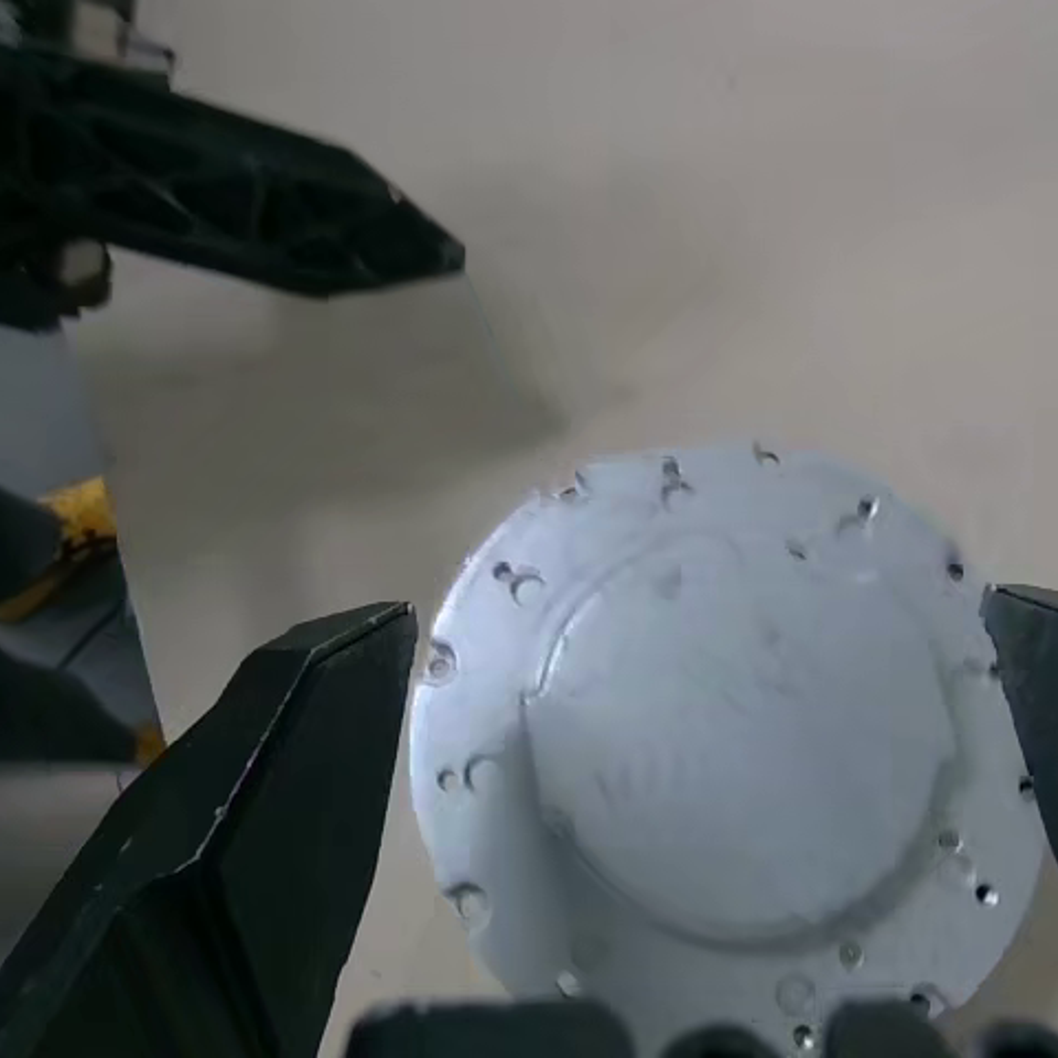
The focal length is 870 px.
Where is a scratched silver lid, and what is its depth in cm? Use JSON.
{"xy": [715, 761], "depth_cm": 9.6}
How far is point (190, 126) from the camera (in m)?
0.145
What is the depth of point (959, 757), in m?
0.096
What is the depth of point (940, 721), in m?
0.096
